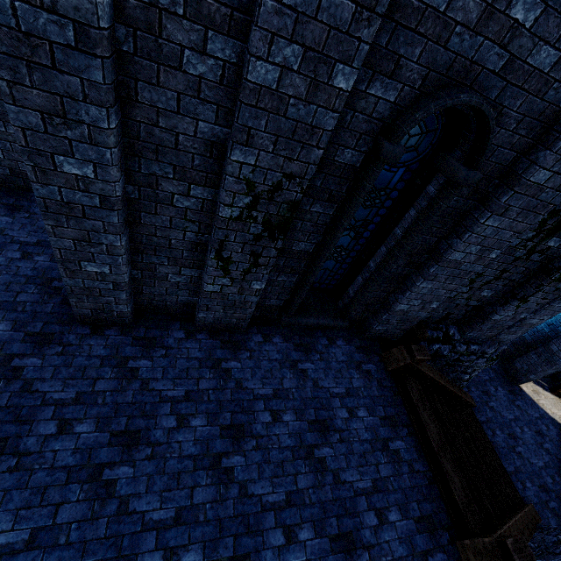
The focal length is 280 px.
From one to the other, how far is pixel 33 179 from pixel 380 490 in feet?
20.6

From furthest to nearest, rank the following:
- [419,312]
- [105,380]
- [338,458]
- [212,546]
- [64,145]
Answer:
[419,312] > [338,458] > [105,380] > [212,546] > [64,145]

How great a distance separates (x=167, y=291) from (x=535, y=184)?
5726 mm

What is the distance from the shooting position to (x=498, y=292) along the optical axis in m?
6.43

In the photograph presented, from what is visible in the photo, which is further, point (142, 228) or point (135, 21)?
point (142, 228)

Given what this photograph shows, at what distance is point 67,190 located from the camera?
118 inches

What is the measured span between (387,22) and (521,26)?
4.53 feet

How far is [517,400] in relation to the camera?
1120 centimetres

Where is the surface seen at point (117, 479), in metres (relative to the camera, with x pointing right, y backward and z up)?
(-2.09, -3.59, -2.55)

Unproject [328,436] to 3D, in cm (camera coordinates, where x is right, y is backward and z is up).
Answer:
(82, -481, -268)

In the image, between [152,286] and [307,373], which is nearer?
[152,286]

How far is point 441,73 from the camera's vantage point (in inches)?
115

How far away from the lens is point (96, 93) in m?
2.41

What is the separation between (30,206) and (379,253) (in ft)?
23.8

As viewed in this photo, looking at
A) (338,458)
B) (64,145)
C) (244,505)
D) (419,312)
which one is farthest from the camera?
(419,312)

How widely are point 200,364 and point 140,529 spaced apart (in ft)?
7.18

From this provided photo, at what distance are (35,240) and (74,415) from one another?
3657 millimetres

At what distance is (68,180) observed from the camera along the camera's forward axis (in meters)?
2.93

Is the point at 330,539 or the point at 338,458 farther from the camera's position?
the point at 338,458

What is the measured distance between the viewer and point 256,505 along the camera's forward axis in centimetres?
387

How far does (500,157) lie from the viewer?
376cm

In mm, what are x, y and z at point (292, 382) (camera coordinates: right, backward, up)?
(222, -5258, -1914)

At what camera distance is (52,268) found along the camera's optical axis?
17.1 ft
